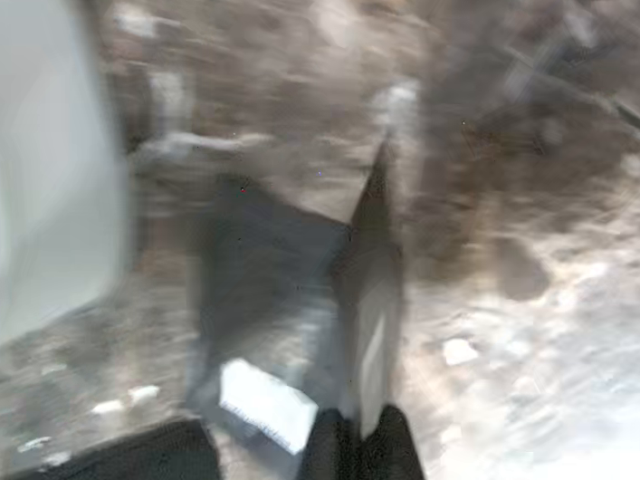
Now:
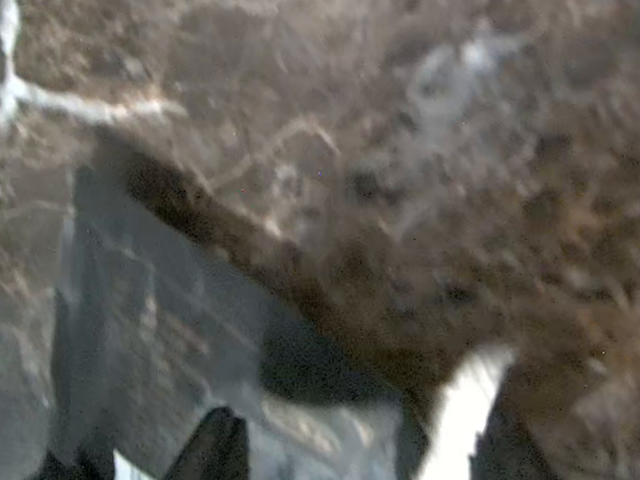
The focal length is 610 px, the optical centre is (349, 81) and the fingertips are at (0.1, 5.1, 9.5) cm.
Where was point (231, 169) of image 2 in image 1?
[289, 166]
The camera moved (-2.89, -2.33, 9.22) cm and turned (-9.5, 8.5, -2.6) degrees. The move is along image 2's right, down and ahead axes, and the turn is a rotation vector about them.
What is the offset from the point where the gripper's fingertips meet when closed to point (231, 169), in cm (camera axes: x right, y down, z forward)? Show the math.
Same point in image 1: (289, 166)
Lens distortion: small
Corrected for the turn = (289, 166) rotated by (9.5, -8.5, 2.6) degrees = (195, 60)
Parallax in y = 60 - 169 = -109 px
Pixels from centre = 60 - 81 = -21 px
Depth = (focal length * move down - pixels from centre * move ahead) / parallax = (610 * (-2.33) - (-21) * 9.22) / (-109) = (-1421.3 - (-193.62)) / (-109) = -1227.68 / (-109) = 11.3 cm
Right of the camera = (x - centre x) * depth / focal length = (231 - 349) * 11.3 / 610 = -2.2 cm
Down from the camera = (y - centre y) * depth / focal length = (169 - 81) * 11.3 / 610 = 1.6 cm
From the fingertips = (right, down, depth) - fingertips = (-2.2, 1.6, 11.3) - (0.1, 5.1, 9.5) = (-2.3, -3.5, 1.8) cm
Between the fingers? no
